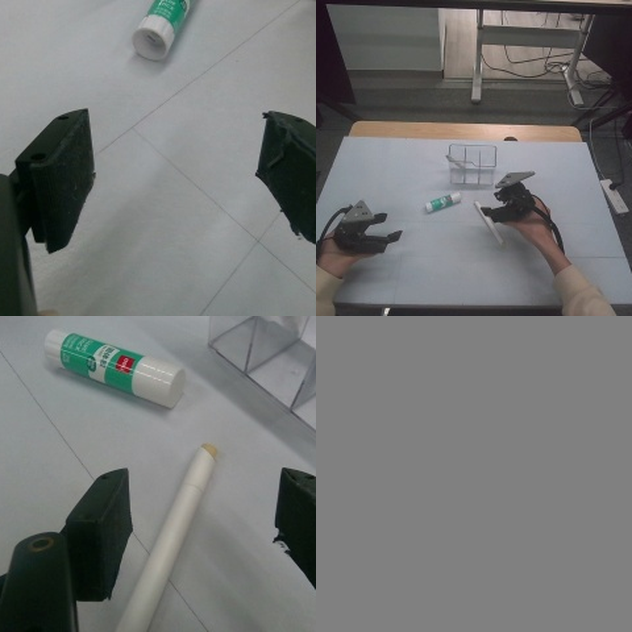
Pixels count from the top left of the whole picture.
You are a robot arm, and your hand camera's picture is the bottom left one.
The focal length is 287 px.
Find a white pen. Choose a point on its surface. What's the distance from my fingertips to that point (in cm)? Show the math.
Where the fingertips would meet: at (201, 490), depth ≈ 11.2 cm
White pen: at (174, 534), depth ≈ 14.1 cm
Forward = object depth − fingertip depth = 14.1 − 11.2 = 2.9 cm
Right of the fingertips ≈ -1.1 cm
Down from the fingertips ≈ 2.3 cm
Distance = √(forward² + right² + down²) = √(2.9² + (-1.1)² + 2.3²) = 3.9 cm
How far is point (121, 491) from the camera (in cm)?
8.7
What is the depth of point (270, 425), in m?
0.18
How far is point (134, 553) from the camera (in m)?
0.15
